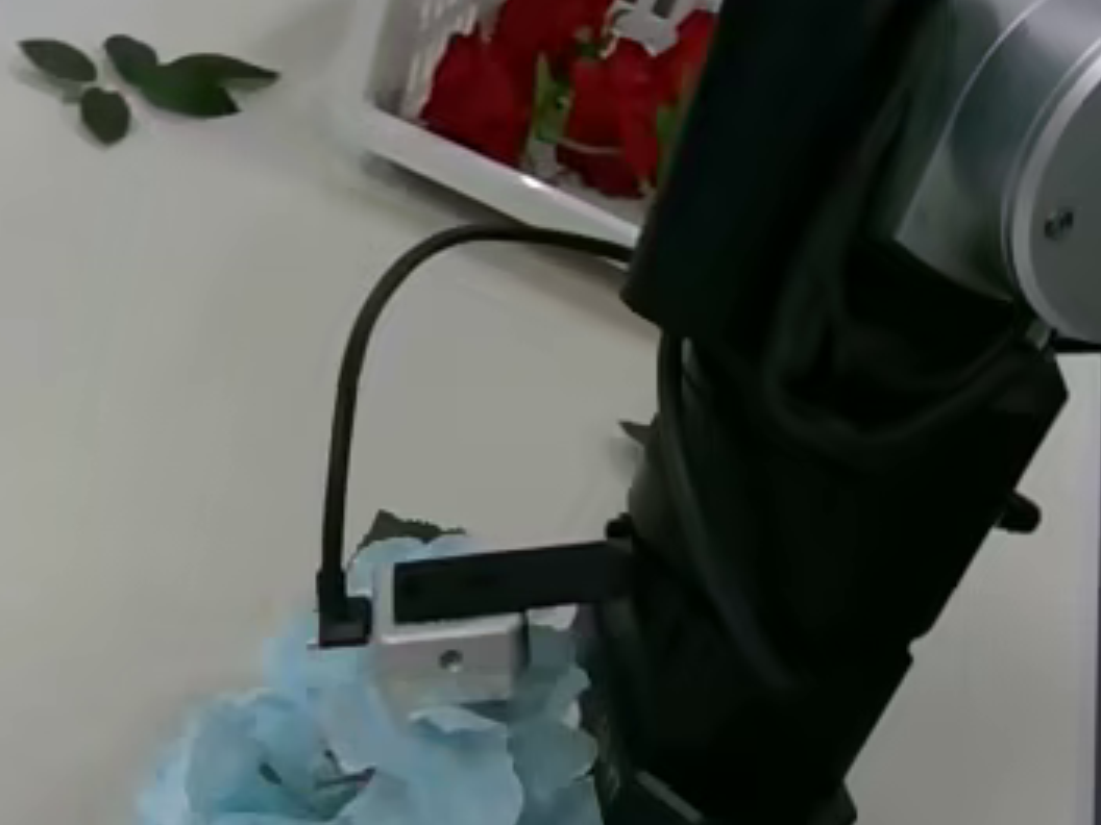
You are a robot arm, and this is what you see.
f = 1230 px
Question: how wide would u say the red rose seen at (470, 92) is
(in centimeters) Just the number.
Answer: 5.9

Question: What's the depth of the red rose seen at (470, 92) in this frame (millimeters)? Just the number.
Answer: 682

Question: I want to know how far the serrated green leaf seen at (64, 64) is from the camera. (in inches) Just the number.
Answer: 27.3

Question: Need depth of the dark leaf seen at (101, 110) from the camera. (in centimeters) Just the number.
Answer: 68.0

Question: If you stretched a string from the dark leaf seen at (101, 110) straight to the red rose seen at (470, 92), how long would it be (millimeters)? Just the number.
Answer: 206

